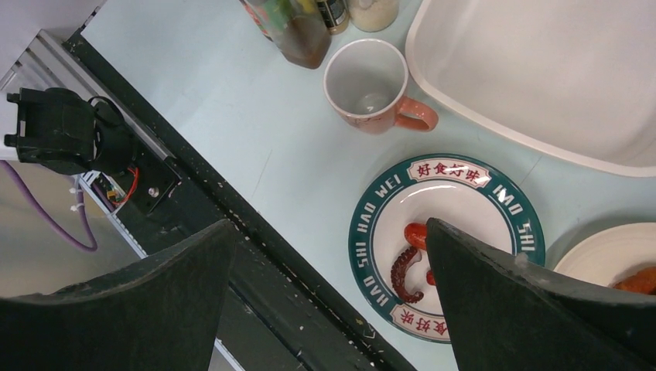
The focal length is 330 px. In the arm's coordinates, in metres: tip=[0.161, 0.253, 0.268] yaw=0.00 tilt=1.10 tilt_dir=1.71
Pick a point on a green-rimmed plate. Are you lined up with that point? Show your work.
Green-rimmed plate: pixel (442, 185)
Where the gripper would land if lowered vertically: (385, 241)
Offset right in the picture: about 0.067 m
Offset up in the picture: about 0.062 m
Picture right, in the arm's axes = (cos(yaw), sin(yaw)) = (cos(0.00), sin(0.00)) = (1.000, 0.000)
Picture up, in the arm's axes = (-sin(yaw), cos(yaw)) = (0.000, 1.000)
Move = offset right * picture right + offset up * picture up = 0.067 * (1.000, 0.000) + 0.062 * (0.000, 1.000) = (0.067, 0.062) m
Target = tip + move = (0.161, 0.253) + (0.067, 0.062) = (0.228, 0.315) m
Distance to move = sqrt(0.067^2 + 0.062^2) = 0.091 m
Lined up (within 0.02 m)? 0.091 >= 0.02, so no
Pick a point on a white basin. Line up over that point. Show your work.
White basin: pixel (538, 66)
Where the gripper would land if lowered vertically: (385, 241)
Offset right in the picture: about 0.181 m
Offset up in the picture: about 0.196 m
Picture right, in the arm's axes = (cos(yaw), sin(yaw)) = (cos(0.00), sin(0.00)) = (1.000, 0.000)
Picture up, in the arm's axes = (-sin(yaw), cos(yaw)) = (0.000, 1.000)
Move = offset right * picture right + offset up * picture up = 0.181 * (1.000, 0.000) + 0.196 * (0.000, 1.000) = (0.181, 0.196) m
Target = tip + move = (0.161, 0.253) + (0.181, 0.196) = (0.342, 0.449) m
Distance to move = sqrt(0.181^2 + 0.196^2) = 0.267 m
Lined up before moving (within 0.02 m)? 0.267 >= 0.02, so no
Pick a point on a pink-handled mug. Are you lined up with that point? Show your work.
Pink-handled mug: pixel (367, 75)
Where the gripper would land if lowered vertically: (385, 241)
Offset right in the picture: about -0.008 m
Offset up in the picture: about 0.182 m
Picture right, in the arm's axes = (cos(yaw), sin(yaw)) = (cos(0.00), sin(0.00)) = (1.000, 0.000)
Picture up, in the arm's axes = (-sin(yaw), cos(yaw)) = (0.000, 1.000)
Move = offset right * picture right + offset up * picture up = -0.008 * (1.000, 0.000) + 0.182 * (0.000, 1.000) = (-0.008, 0.182) m
Target = tip + move = (0.161, 0.253) + (-0.008, 0.182) = (0.153, 0.435) m
Distance to move = sqrt((-0.008)^2 + 0.182^2) = 0.182 m
Lined up (within 0.02 m)? 0.182 >= 0.02, so no
